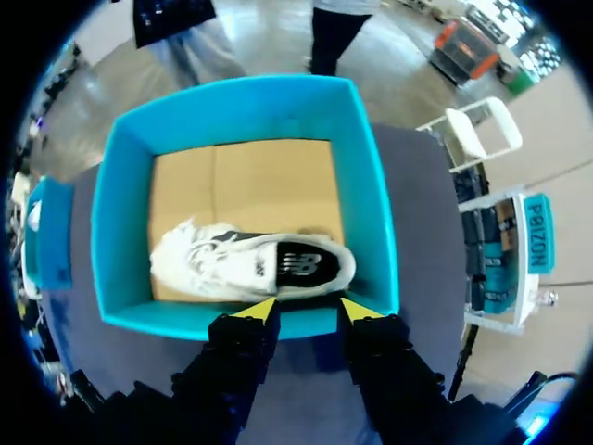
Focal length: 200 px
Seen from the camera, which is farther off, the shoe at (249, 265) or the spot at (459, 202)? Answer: The spot at (459, 202)
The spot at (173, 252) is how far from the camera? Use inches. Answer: About 8.2 inches
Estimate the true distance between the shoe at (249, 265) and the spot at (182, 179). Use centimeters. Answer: About 22.9 centimeters
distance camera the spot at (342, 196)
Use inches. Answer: About 12.0 inches
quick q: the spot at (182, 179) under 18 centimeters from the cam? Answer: No
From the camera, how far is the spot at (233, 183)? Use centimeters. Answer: About 30.3 centimeters
